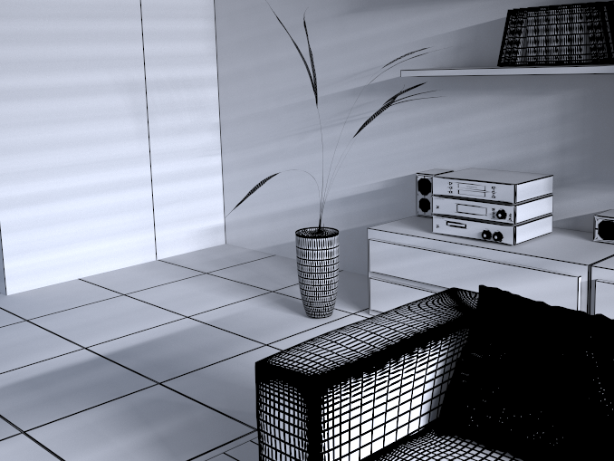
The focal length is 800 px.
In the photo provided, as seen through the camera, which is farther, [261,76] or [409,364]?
[261,76]

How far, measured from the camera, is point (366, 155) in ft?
15.3

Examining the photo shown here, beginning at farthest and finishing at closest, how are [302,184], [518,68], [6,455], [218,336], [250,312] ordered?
1. [302,184]
2. [250,312]
3. [218,336]
4. [518,68]
5. [6,455]

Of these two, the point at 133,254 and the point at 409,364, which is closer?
the point at 409,364

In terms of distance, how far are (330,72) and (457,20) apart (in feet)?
3.01

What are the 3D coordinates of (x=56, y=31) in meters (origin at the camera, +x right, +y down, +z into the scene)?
(-1.48, -1.18, 4.57)

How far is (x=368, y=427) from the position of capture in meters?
2.07

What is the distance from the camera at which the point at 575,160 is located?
12.4 feet

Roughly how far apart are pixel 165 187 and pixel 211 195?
0.40m

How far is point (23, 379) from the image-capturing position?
3.36 meters

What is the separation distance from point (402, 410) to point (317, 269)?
1.82 meters

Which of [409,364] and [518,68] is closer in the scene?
[409,364]

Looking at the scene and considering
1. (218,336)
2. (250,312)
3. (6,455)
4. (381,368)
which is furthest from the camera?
(250,312)

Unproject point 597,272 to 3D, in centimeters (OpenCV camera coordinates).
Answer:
(113, 16, 323)

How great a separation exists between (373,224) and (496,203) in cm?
123

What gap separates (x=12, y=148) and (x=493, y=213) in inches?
106

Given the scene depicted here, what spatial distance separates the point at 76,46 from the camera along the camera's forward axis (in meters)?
4.68

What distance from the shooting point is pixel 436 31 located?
4.18 metres

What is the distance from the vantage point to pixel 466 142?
418cm

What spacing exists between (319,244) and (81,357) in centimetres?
124

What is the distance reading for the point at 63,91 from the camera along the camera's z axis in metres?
4.66

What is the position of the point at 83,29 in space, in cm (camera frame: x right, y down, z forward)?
(-135, -122, 470)

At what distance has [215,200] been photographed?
18.4 feet
